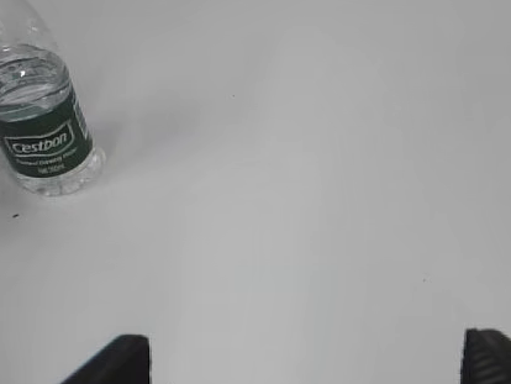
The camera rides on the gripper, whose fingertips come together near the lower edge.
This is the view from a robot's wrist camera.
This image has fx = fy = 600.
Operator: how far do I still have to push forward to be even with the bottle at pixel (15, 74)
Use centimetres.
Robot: 27.9cm
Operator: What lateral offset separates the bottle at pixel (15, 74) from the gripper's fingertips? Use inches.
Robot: left by 6.7in
